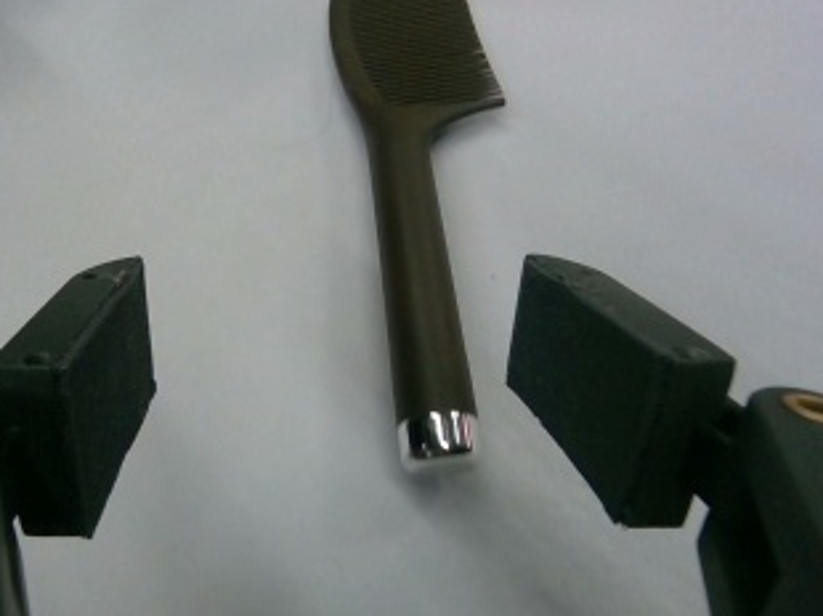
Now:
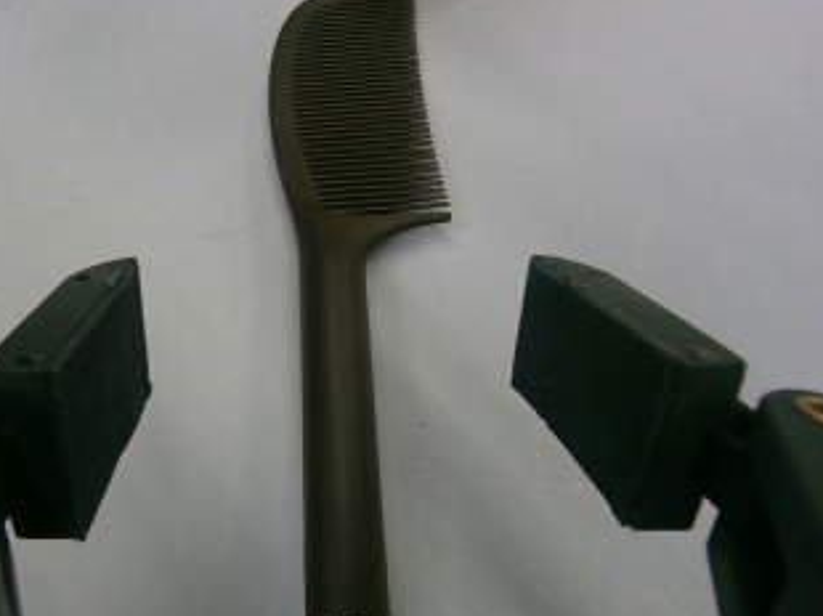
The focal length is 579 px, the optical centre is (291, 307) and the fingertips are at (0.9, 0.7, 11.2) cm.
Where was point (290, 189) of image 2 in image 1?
[354, 93]
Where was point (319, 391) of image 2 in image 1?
[397, 248]
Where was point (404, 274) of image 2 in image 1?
[467, 158]
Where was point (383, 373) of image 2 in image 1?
[455, 238]
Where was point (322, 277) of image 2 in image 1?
[391, 162]
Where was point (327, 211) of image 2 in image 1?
[391, 105]
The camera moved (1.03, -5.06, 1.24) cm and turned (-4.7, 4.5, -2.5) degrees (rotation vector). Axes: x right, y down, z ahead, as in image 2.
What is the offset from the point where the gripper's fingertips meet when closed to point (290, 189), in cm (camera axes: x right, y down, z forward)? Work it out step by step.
Same point in image 1: (354, 93)
Lens distortion: small
With the camera's turn undone = (354, 93) rotated by (4.7, -4.5, 2.5) degrees = (320, 41)
Disparity in y = 41 - 189 = -148 px
Pixels from centre = 41 - 307 = -266 px
Depth = (focal length * move down - pixels from centre * move ahead) / disparity = (579 * (-5.06) - (-266) * 1.24) / (-148) = (-2929.74 - (-329.84)) / (-148) = -2599.9 / (-148) = 17.6 cm
Right of the camera = (x - centre x) * depth / focal length = (290 - 291) * 17.6 / 579 = 0.0 cm
Down from the camera = (y - centre y) * depth / focal length = (189 - 307) * 17.6 / 579 = -3.6 cm
Offset = (right, down, depth) - fingertips = (0.0, -3.6, 17.6) - (0.9, 0.7, 11.2) = (-0.9, -4.3, 6.4) cm
Between the fingers? no
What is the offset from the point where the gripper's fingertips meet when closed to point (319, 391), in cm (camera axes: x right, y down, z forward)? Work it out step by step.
Same point in image 1: (397, 248)
Lens distortion: small
With the camera's turn undone = (397, 248) rotated by (4.7, -4.5, 2.5) degrees = (355, 204)
Disparity in y = 204 - 391 = -187 px
Pixels from centre = 204 - 307 = -103 px
Depth = (focal length * move down - pixels from centre * move ahead) / disparity = (579 * (-5.06) - (-103) * 1.24) / (-187) = (-2929.74 - (-127.72)) / (-187) = -2802.02 / (-187) = 15.0 cm
Right of the camera = (x - centre x) * depth / focal length = (319 - 291) * 15.0 / 579 = 0.7 cm
Down from the camera = (y - centre y) * depth / focal length = (391 - 307) * 15.0 / 579 = 2.2 cm
Offset = (right, down, depth) - fingertips = (0.7, 2.2, 15.0) - (0.9, 0.7, 11.2) = (-0.2, 1.5, 3.8) cm
Between the fingers? no
